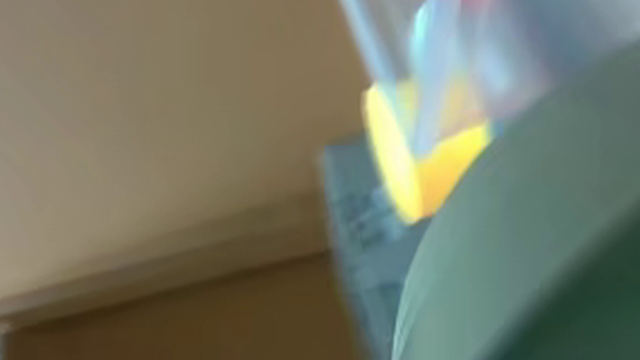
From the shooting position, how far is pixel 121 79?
0.845 meters

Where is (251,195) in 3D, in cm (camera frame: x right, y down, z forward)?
(-10.5, 2.4, 117.7)

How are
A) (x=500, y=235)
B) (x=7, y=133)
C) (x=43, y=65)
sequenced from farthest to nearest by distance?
1. (x=7, y=133)
2. (x=43, y=65)
3. (x=500, y=235)

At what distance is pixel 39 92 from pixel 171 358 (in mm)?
528

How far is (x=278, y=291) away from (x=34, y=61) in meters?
0.584

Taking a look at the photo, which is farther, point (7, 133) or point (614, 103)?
point (7, 133)

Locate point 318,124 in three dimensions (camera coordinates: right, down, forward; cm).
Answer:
(0.1, -8.0, 103.7)

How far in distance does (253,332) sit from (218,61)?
20.27 inches

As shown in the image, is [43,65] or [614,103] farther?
[43,65]

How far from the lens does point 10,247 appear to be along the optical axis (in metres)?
1.121

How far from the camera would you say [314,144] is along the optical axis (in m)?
1.085

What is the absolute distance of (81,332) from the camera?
3.980 feet

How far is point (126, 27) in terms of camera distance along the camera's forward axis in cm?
77.3

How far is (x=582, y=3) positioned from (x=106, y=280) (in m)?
1.082

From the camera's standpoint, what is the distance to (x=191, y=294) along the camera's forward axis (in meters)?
1.227

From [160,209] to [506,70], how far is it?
0.852 metres

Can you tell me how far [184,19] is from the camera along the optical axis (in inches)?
30.82

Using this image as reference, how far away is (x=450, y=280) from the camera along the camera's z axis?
0.286ft

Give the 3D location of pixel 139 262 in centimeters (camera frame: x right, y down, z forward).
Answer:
(-29.8, 13.7, 125.8)

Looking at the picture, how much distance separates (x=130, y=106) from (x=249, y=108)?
0.487ft

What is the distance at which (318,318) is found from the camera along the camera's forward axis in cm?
120.6

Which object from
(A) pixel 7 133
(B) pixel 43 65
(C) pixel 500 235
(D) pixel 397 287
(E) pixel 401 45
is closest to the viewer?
(C) pixel 500 235

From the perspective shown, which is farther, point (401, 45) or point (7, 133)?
point (7, 133)
